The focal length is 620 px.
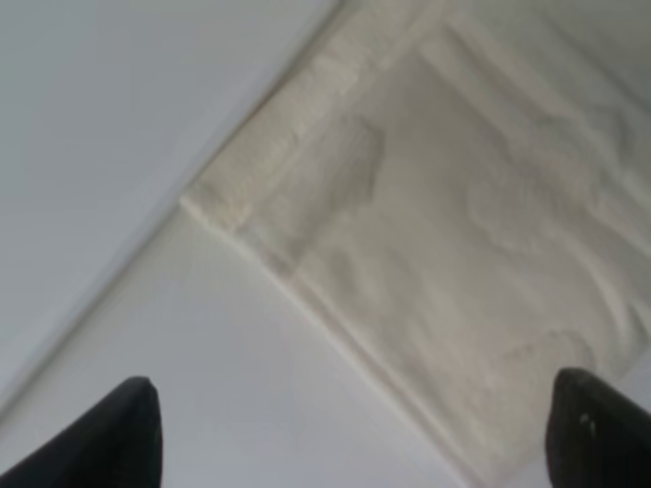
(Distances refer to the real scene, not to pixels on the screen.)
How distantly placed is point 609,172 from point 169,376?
0.514ft

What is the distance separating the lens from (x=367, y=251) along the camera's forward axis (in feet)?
0.666

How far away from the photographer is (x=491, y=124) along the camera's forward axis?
0.664ft

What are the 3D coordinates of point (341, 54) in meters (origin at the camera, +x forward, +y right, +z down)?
(0.209, 0.006, -0.063)

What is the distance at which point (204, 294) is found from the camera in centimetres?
20.6

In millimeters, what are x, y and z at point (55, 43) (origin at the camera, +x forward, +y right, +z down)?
(221, -95, -70)

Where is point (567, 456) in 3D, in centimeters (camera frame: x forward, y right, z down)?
(10.1, 3.9, 3.5)

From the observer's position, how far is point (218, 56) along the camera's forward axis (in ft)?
0.698

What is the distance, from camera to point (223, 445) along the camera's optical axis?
20.2 centimetres

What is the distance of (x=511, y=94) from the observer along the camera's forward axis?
20.2 cm

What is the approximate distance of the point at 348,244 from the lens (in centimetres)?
20.3

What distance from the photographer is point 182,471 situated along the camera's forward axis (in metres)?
0.203

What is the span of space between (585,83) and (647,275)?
63mm

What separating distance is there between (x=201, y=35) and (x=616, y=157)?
0.143 m

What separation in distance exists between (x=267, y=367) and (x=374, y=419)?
1.50 inches

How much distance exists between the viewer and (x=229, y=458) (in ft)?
0.661

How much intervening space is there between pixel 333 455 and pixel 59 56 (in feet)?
0.545
